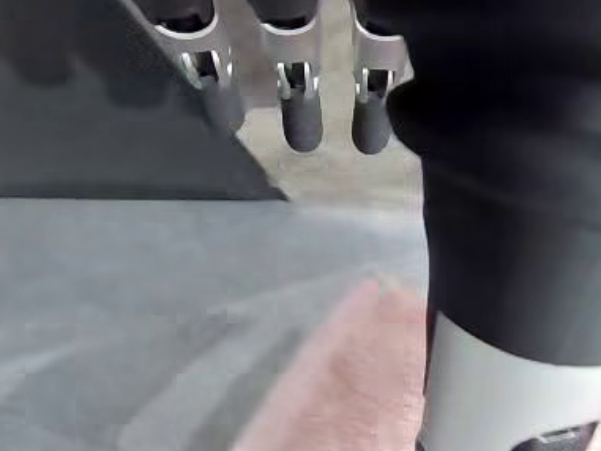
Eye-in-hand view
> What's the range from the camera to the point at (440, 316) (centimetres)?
~6.9 centimetres
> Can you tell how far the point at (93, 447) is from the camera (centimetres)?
~28.6 centimetres
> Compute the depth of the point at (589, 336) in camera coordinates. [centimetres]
~5.7 centimetres
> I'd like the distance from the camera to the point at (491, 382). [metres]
~0.066 metres
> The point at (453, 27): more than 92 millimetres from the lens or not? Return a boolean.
false
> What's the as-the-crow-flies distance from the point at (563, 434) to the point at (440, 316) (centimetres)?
~2.5 centimetres
